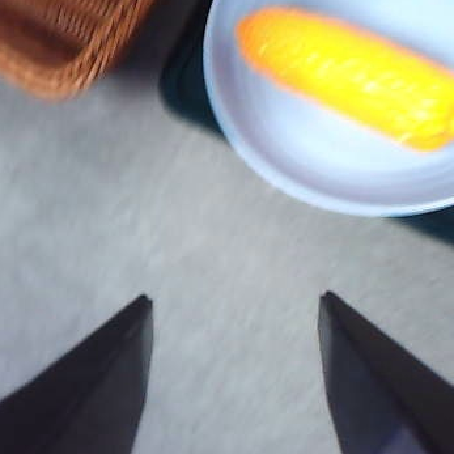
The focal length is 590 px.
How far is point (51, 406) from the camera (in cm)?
7.8
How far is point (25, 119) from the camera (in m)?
0.406
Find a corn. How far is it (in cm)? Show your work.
Pixel: (370, 80)
Edges: (336, 110), (373, 34)
Span in pixels = √((373 - 336)² + (110 - 34)²) = 85 px
Physical span ≈ 4.4 cm
Distance from the camera = focal length × physical span / span in pixels = 590 × 4.4 / 85 = 30.5 cm
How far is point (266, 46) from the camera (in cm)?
33.1
